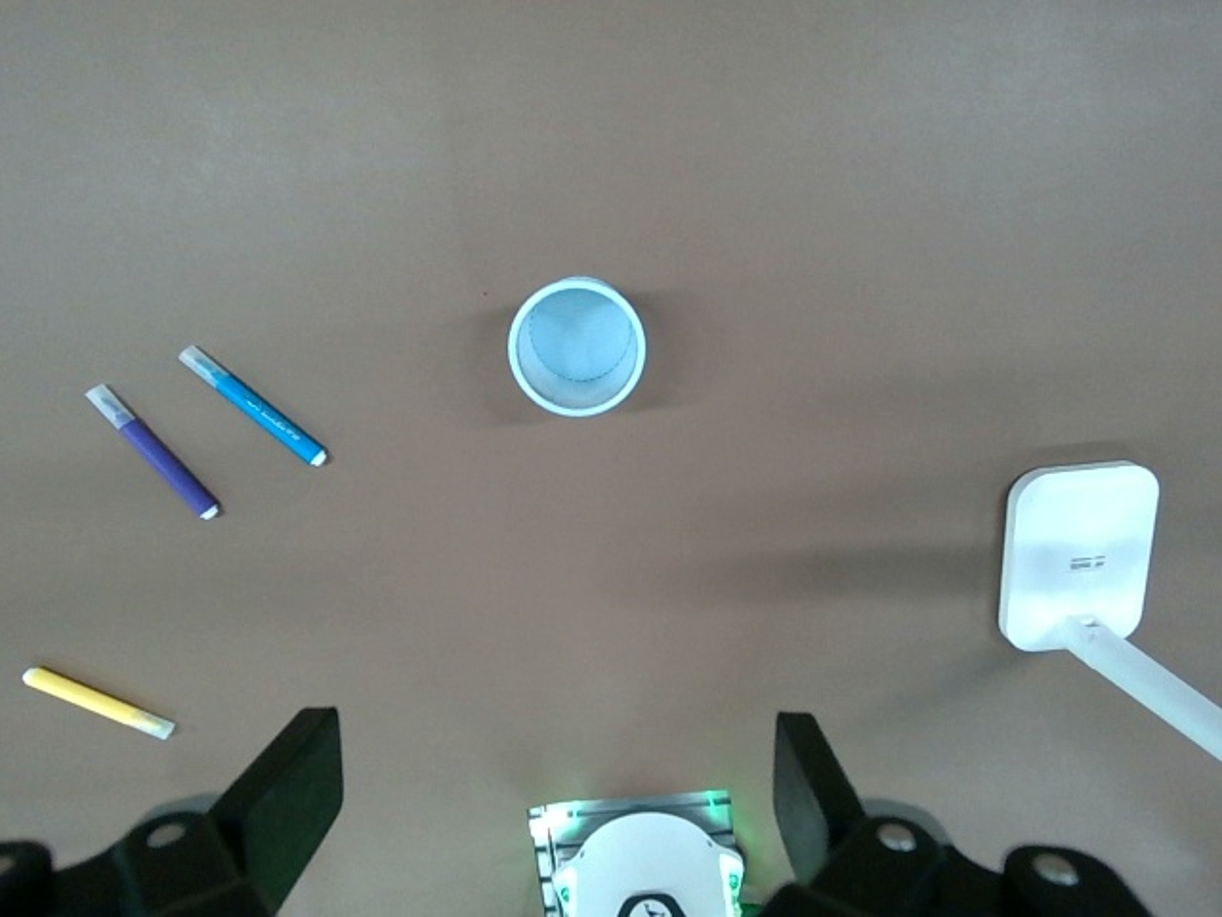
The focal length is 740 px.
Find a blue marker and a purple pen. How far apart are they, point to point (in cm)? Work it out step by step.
Blue marker: pixel (197, 362), depth ~ 57.8 cm
Purple pen: pixel (117, 411), depth ~ 58.5 cm
Difference across the image ~ 7.9 cm
Depth difference = 58.5 - 57.8 = 0.7 cm
Distance = sqrt(difference across the image**2 + depth difference**2) = sqrt(7.9**2 + 0.7**2) = 7.9 cm
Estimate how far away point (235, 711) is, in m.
0.68
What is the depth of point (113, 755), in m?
0.69
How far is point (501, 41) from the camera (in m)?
0.52
